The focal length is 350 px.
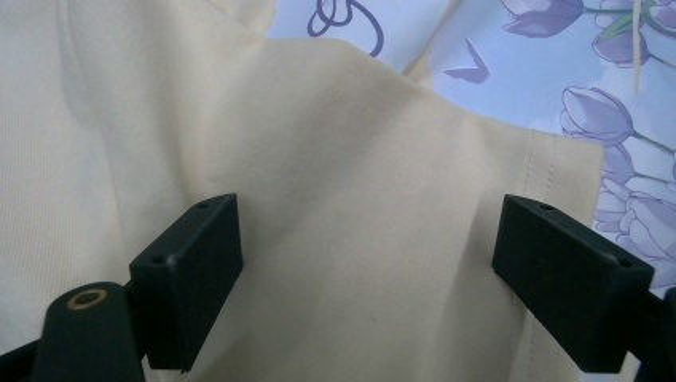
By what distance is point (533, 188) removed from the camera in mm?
93

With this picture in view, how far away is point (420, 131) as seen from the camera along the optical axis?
99mm

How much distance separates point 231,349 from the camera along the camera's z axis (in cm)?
8.4

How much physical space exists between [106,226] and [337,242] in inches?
2.42

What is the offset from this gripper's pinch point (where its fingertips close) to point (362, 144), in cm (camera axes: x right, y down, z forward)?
(-0.3, -2.0, -1.6)

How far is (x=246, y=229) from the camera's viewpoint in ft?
0.300

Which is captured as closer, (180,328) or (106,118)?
(180,328)

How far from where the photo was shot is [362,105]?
0.318 ft

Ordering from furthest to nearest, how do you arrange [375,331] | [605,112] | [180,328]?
[605,112]
[375,331]
[180,328]

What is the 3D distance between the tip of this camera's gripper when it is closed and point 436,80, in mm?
51

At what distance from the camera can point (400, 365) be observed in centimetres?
8.3

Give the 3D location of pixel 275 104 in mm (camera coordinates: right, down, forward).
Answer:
(-17, -24, 95)

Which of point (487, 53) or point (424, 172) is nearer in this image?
point (424, 172)

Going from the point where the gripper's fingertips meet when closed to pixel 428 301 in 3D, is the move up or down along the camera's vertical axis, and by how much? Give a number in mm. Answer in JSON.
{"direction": "down", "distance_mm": 21}

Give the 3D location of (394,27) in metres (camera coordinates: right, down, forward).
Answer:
(0.021, -0.059, 0.125)

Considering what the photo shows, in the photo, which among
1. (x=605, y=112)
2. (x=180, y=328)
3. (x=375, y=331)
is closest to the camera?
(x=180, y=328)

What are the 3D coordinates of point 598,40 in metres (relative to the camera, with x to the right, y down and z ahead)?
(0.094, -0.054, 0.123)

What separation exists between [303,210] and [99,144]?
61mm

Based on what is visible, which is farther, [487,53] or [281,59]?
[487,53]

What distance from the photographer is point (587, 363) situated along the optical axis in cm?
6.3

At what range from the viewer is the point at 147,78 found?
0.098 metres

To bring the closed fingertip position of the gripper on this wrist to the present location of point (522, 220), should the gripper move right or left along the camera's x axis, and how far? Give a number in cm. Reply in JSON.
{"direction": "right", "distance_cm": 3.2}

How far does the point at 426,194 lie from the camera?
0.094m

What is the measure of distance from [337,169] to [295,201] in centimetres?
1.4

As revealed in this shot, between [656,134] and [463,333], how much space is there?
0.310 feet

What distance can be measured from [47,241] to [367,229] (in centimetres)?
8.4

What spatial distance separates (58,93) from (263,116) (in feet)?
0.212
